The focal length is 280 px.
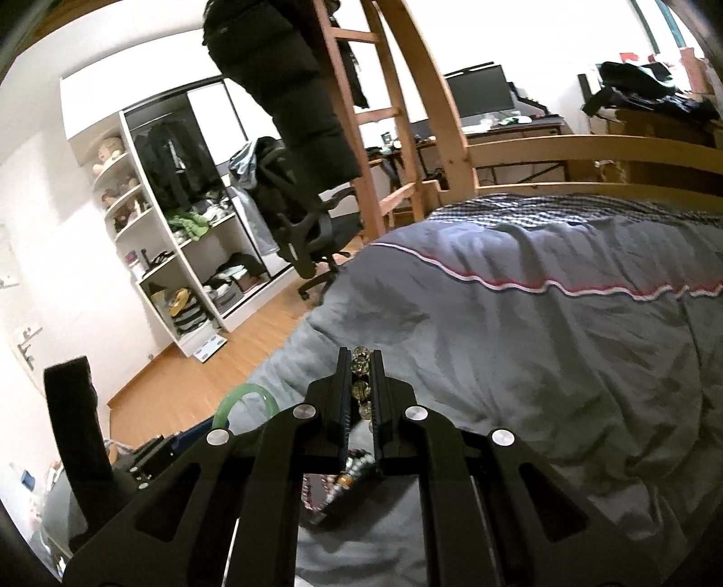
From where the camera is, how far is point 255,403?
35.4 cm

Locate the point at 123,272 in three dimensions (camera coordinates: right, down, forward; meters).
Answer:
(-1.955, -0.164, 1.671)

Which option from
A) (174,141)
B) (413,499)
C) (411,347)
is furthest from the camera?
(174,141)

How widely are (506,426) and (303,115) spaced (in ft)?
1.976

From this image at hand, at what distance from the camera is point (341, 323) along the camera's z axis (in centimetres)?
39.3

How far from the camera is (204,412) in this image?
1.268m

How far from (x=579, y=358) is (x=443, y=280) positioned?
0.254 meters

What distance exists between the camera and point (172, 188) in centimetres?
161.8

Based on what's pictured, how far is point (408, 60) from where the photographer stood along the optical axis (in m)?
0.638

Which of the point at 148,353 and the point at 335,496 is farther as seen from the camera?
the point at 148,353

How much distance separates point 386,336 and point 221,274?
7.081 feet

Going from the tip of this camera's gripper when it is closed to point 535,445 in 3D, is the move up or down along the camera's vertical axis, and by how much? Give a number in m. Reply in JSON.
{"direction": "down", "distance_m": 0.125}

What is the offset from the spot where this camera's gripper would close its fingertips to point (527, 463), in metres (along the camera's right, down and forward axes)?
(0.041, 0.007, -0.078)

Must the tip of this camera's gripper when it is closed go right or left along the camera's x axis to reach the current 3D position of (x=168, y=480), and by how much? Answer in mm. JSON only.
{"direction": "left", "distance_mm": 48}

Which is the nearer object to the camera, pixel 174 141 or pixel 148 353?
pixel 174 141

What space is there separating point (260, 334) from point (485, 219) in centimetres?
154.2

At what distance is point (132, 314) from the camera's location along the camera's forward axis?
5.866ft

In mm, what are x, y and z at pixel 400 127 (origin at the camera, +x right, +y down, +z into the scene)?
(126, -530, 784)

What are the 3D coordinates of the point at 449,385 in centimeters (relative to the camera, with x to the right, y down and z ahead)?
(10.7, 11.4, 31.5)

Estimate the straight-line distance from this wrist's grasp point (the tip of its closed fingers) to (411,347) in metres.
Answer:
0.252

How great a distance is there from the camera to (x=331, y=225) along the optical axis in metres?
1.477

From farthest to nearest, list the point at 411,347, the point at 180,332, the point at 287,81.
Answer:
1. the point at 180,332
2. the point at 287,81
3. the point at 411,347

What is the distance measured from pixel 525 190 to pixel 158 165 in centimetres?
226.3

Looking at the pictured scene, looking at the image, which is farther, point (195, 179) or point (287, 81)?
point (195, 179)

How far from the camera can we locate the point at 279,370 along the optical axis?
1.264 feet

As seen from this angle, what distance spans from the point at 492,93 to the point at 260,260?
2128 millimetres

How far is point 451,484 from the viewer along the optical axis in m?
0.049
